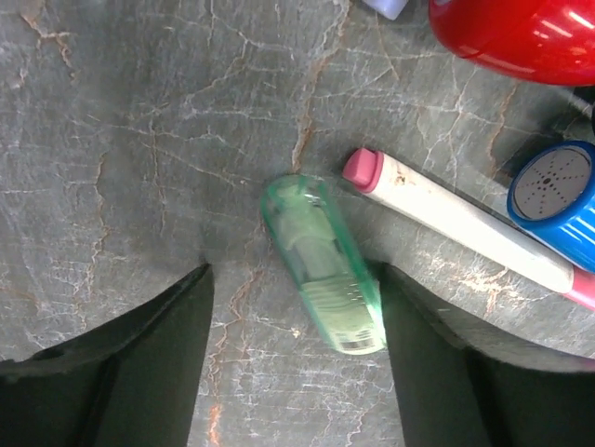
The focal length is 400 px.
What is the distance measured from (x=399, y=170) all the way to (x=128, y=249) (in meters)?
0.10

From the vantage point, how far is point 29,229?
136 millimetres

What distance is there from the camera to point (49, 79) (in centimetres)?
10.3

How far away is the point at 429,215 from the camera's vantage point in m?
0.12

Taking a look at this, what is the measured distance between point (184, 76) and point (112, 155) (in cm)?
3.4

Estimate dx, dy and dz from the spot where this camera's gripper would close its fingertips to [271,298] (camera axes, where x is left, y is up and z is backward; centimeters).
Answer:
(1.0, -1.0, -1.0)

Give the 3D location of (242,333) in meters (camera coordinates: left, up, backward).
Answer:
(0.024, -0.048, -0.175)

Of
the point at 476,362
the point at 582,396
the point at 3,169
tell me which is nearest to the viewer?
the point at 582,396

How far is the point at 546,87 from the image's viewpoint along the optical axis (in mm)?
104

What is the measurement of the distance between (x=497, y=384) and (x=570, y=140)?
85 mm

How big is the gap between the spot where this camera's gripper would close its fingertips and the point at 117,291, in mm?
70

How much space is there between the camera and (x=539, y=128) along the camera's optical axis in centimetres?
11.1

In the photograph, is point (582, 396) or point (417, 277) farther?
point (417, 277)

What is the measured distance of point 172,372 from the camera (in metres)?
0.10

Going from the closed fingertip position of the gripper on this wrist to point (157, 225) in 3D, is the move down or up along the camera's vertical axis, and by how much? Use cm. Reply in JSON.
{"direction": "up", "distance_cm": 1.8}

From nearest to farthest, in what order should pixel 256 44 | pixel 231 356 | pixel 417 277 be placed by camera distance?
pixel 256 44 → pixel 417 277 → pixel 231 356

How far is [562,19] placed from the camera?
0.06 m

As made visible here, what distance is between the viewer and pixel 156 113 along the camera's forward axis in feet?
0.36

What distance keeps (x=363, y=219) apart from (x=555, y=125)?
0.06 m

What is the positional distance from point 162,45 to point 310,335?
0.416 ft

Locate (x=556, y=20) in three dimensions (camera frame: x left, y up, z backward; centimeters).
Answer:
(-4.2, 3.3, -6.4)

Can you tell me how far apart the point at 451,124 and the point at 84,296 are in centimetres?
14.7

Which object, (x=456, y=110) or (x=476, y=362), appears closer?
(x=476, y=362)

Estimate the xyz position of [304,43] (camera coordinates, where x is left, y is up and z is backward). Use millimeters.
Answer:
(-2, 44, -97)

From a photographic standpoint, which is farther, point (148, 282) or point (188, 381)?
point (148, 282)

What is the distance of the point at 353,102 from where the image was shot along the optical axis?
107mm

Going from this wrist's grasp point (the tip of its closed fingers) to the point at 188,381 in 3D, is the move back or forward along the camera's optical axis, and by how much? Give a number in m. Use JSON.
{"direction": "back", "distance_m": 0.035}
